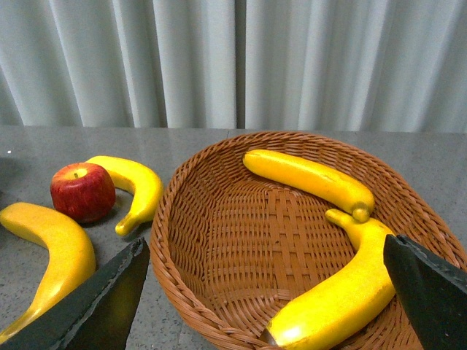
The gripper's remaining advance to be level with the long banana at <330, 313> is 5.3 cm.
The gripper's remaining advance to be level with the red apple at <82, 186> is 20.8 cm.
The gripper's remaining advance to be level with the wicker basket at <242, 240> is 16.5 cm.
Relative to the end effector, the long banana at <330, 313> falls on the right.
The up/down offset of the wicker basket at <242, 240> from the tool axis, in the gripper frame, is 14.9 cm down.
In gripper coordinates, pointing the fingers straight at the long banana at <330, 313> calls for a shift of 6.0 cm right and 11.4 cm down.
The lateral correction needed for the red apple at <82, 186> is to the left.
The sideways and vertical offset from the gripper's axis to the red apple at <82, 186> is 18.4 cm left and 10.5 cm down.
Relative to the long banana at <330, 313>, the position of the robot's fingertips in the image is higher.
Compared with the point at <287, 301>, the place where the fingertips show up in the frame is higher.
